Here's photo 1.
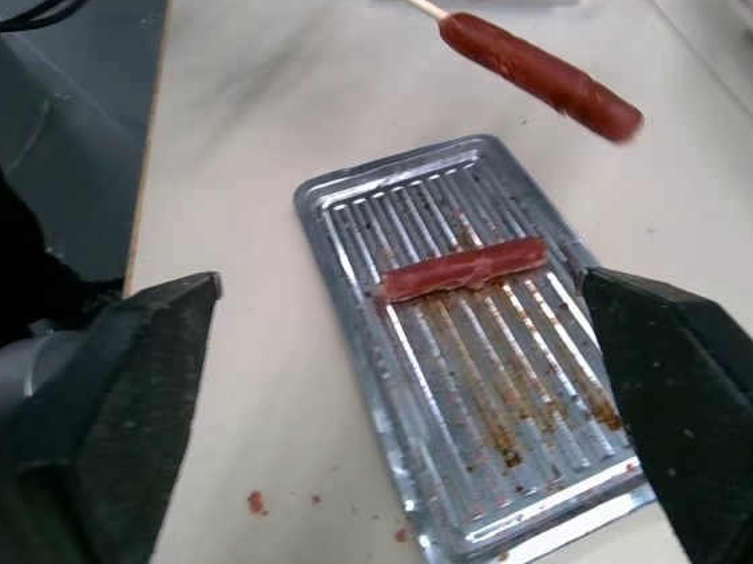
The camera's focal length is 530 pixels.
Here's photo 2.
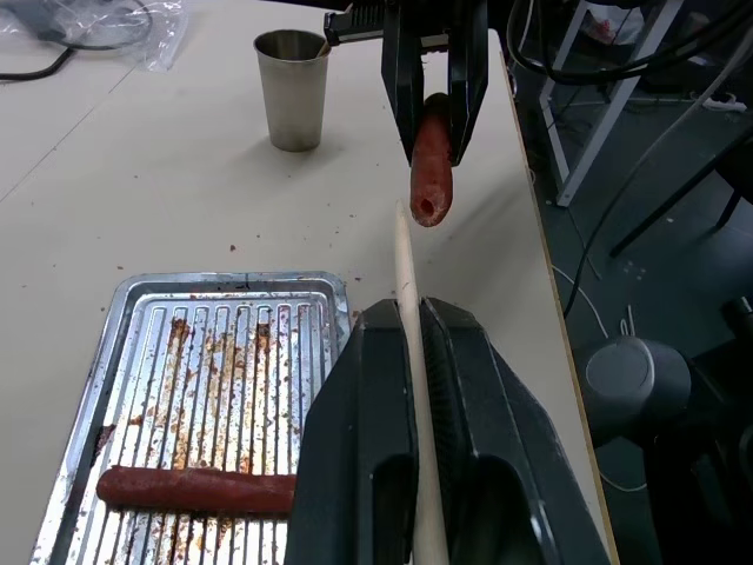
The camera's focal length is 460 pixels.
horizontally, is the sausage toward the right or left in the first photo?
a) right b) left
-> a) right
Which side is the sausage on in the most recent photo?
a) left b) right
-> a) left
